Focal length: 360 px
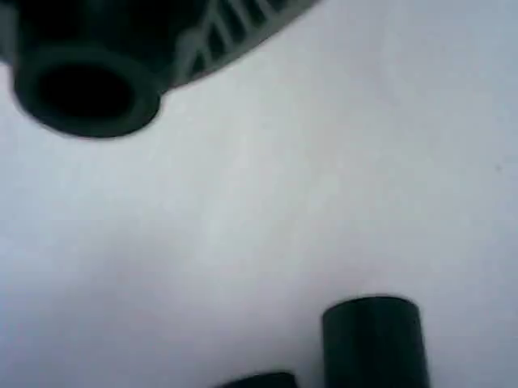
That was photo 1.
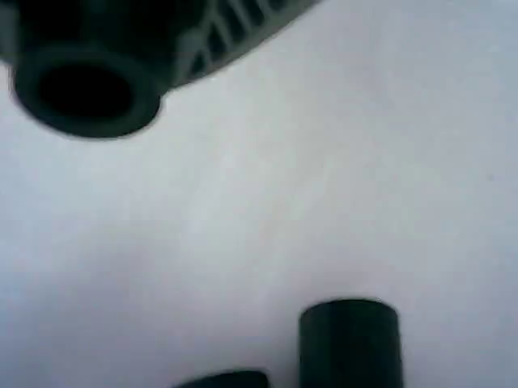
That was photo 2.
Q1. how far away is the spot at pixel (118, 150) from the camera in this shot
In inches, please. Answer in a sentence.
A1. The range from the camera to the spot at pixel (118, 150) is 6.9 in.

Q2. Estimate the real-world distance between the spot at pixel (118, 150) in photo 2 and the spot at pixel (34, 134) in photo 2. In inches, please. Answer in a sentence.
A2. A straight line from the spot at pixel (118, 150) in photo 2 to the spot at pixel (34, 134) in photo 2 would be 1.5 in long.

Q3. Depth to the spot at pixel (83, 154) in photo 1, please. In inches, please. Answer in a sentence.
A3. Seen from the camera, the spot at pixel (83, 154) in photo 1 lies at a depth of 6.9 in.

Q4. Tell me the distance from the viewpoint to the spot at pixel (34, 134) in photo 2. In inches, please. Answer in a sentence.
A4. The distance from the camera to the spot at pixel (34, 134) in photo 2 comes out to 6.7 in.

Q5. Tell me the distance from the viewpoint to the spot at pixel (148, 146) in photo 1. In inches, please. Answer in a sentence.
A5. The spot at pixel (148, 146) in photo 1 has a depth from the camera of 6.8 in.

